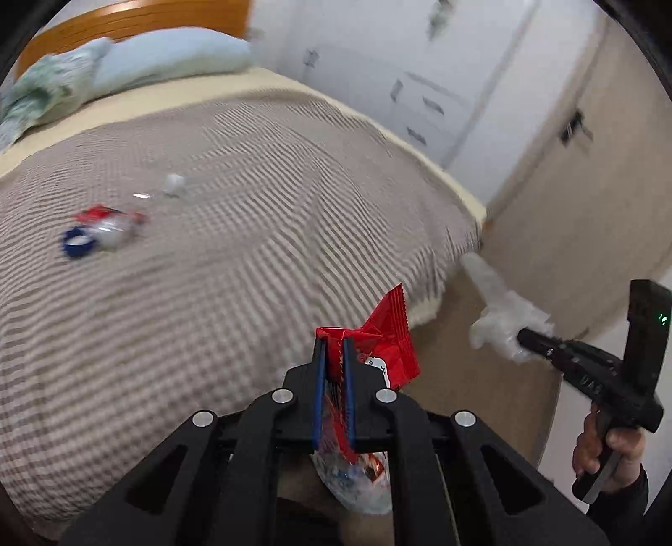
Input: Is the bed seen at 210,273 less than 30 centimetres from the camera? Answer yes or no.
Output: Yes.
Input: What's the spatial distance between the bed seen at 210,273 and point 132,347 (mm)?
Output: 108
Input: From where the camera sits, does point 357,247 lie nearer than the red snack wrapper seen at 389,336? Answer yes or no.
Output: No.
